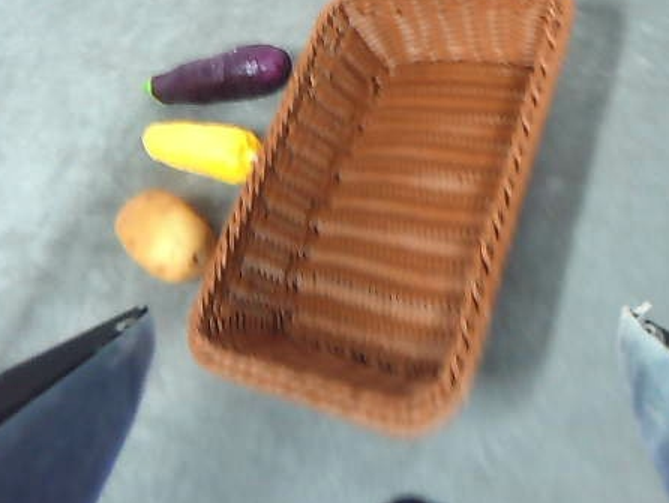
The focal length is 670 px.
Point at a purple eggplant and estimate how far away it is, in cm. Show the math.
Pixel: (221, 75)
Edges: (218, 55), (224, 101)
Size in the image = √((224 − 218)² + (101 − 55)²) = 46 px
Actual size ≈ 3.9 cm
Distance from the camera = focal length × actual size / size in the image = 670 × 3.9 / 46 = 56.8 cm
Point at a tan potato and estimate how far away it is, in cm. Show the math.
Pixel: (162, 233)
Edges: (138, 264), (194, 207)
Size in the image = √((194 − 138)² + (264 − 207)²) = 80 px
Actual size ≈ 5.7 cm
Distance from the camera = focal length × actual size / size in the image = 670 × 5.7 / 80 = 47.7 cm
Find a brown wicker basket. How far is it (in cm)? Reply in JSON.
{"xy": [387, 195], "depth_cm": 47.6}
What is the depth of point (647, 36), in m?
0.456
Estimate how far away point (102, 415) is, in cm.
10.3
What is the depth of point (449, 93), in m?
0.495
